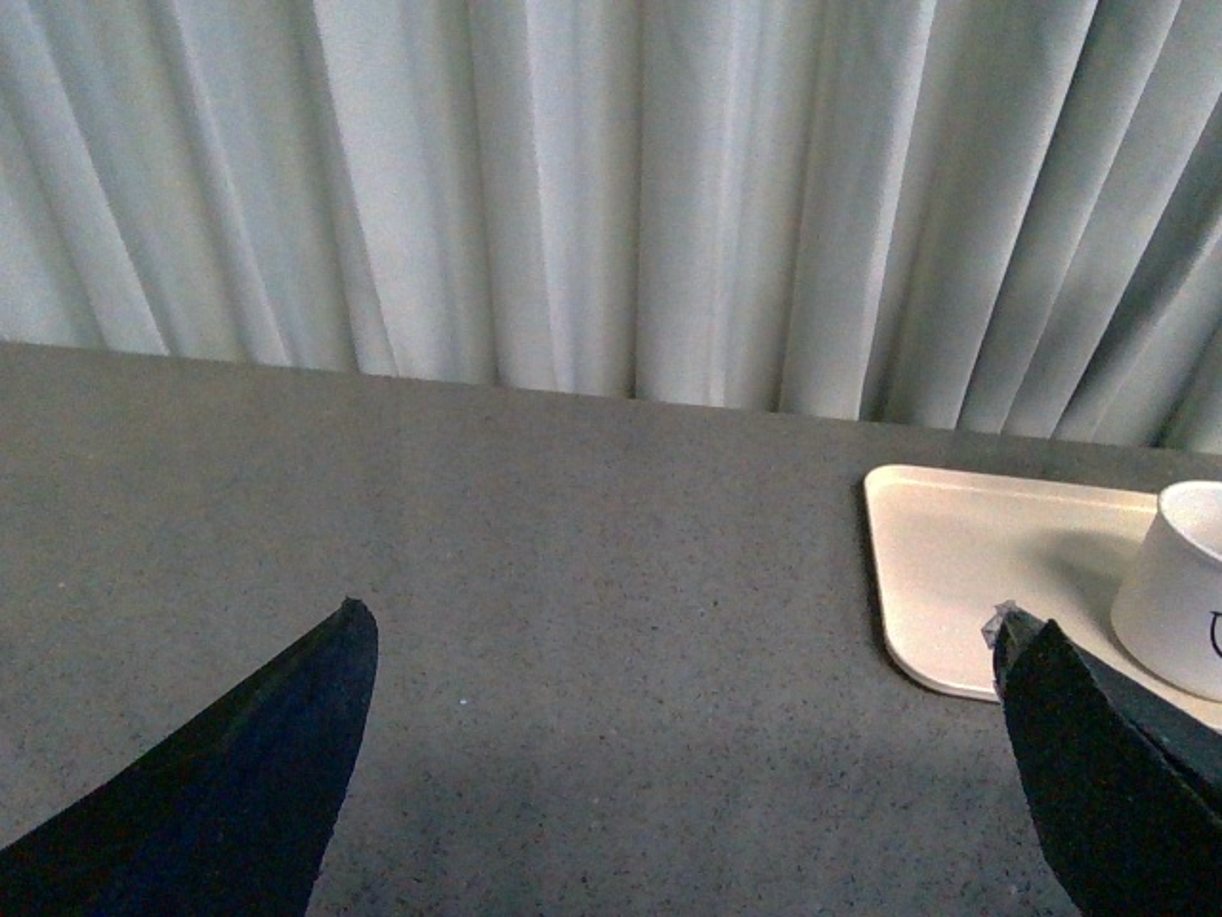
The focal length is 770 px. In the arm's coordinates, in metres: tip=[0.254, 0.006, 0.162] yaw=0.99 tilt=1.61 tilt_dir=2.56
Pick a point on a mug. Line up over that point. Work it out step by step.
Mug: at (1184, 593)
Spot straight below the gripper: below the image
Offset right in the image ≈ 0.285 m
Offset up in the image ≈ 0.227 m
Image right, in the arm's axes = (cos(yaw), sin(yaw)) = (cos(0.99), sin(0.99)) = (0.549, 0.836)
Image up, in the arm's axes = (-sin(yaw), cos(yaw)) = (-0.836, 0.549)
Move = offset right × image right + offset up × image up = 0.285 × (0.549, 0.836) + 0.227 × (-0.836, 0.549) = (-0.033, 0.363) m
Target = tip + move = (0.254, 0.006) + (-0.033, 0.363) = (0.221, 0.369) m
Length of the move = √((-0.033)² + 0.363²) = 0.364 m
Lined up before moving (within 0.02 m)? 0.364 ≥ 0.02, so no
